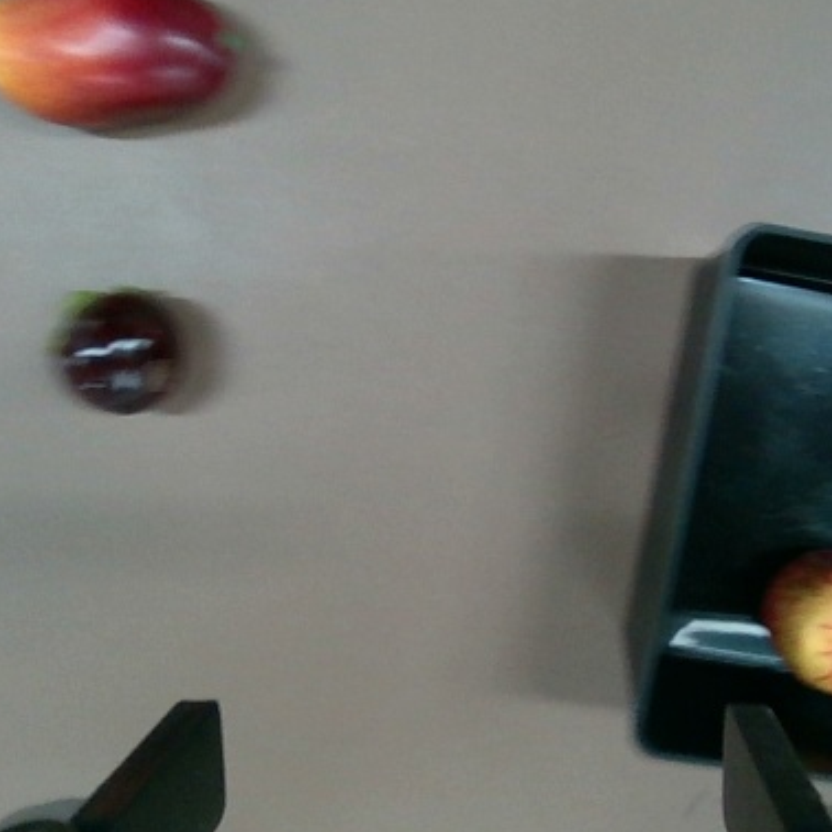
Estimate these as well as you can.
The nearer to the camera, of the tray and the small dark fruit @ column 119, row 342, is the small dark fruit.
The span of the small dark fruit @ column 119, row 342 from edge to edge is 5.5 cm.
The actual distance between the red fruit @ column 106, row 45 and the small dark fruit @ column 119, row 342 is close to 13.2 cm.
